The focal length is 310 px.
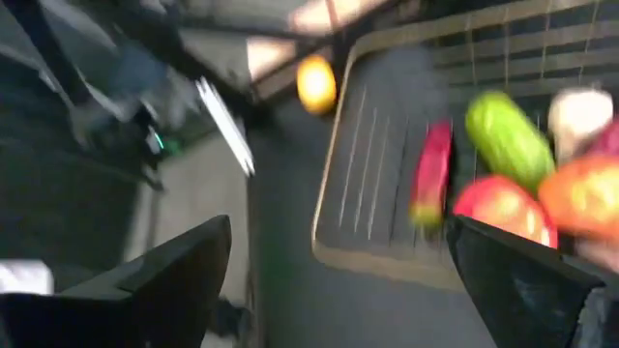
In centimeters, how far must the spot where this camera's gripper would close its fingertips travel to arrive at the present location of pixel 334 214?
31.4

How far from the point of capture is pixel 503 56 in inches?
14.70

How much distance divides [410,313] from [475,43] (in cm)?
34.0

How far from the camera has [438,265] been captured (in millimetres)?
330

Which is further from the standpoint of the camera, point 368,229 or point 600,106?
point 368,229

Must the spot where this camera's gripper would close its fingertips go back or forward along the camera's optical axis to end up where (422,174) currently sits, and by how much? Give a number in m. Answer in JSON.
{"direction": "forward", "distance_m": 0.223}

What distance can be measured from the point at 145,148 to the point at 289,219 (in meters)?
0.386

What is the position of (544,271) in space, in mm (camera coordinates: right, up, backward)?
(50, -21, -67)

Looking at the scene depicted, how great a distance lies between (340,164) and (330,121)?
7.9cm

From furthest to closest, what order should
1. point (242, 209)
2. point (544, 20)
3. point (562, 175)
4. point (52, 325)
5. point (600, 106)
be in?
point (242, 209)
point (544, 20)
point (600, 106)
point (562, 175)
point (52, 325)

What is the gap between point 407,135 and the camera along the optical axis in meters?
0.404

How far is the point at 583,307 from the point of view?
59 millimetres

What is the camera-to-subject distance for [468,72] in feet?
1.280

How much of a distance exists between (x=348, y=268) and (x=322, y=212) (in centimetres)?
8.5

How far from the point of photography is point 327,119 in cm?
48.7

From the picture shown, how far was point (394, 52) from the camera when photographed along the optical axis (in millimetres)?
463

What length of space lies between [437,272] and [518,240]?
0.271m

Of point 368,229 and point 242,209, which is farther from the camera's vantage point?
point 242,209

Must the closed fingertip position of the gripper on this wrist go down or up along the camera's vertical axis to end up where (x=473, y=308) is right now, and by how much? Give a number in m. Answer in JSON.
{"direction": "down", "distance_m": 0.112}

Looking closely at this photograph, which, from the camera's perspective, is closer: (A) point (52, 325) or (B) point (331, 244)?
(A) point (52, 325)

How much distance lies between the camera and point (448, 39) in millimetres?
422

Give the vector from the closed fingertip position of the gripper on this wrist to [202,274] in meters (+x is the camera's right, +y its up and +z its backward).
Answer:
(-0.041, -0.008, 0.025)

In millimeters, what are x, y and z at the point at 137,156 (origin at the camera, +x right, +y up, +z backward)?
(-358, 37, -628)

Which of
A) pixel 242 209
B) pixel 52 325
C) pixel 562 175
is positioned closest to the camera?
pixel 52 325

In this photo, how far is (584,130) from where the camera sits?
274 mm

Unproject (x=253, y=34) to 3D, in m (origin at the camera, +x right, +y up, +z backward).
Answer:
(-0.090, 0.206, -0.458)
